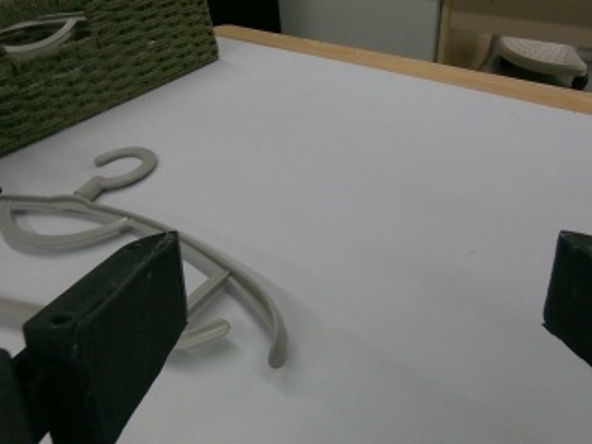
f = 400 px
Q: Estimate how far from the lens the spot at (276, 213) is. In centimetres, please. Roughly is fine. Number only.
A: 30
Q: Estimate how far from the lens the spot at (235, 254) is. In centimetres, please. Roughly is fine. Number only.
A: 28
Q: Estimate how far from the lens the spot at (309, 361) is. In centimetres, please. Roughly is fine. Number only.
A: 21
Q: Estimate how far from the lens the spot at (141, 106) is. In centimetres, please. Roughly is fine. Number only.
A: 47
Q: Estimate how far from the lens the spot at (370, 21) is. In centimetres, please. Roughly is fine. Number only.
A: 148
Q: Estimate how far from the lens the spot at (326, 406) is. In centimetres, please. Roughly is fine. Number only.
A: 19
